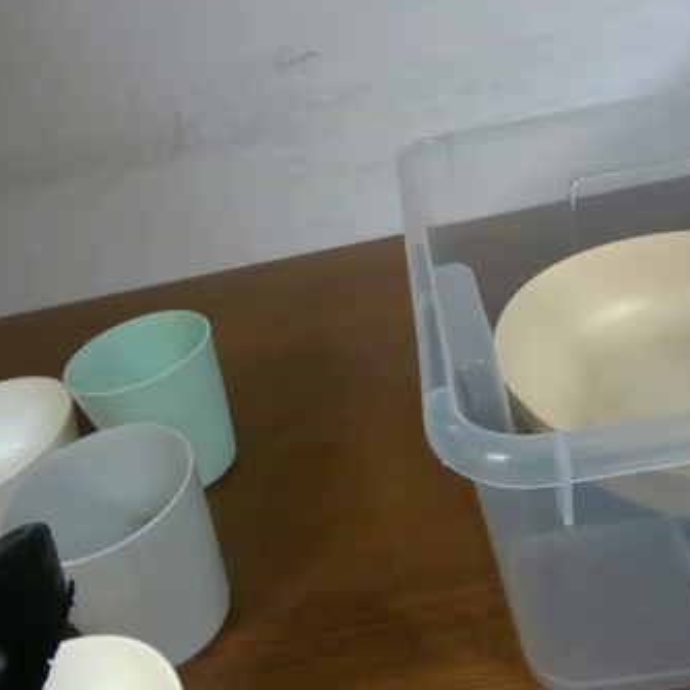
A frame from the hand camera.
- If you faced the camera, which of your ears, right or left, would be nearer to the green cup?
- right
- When adding a border on one side to centre the green cup, which side is left without a border, left or right?
- right
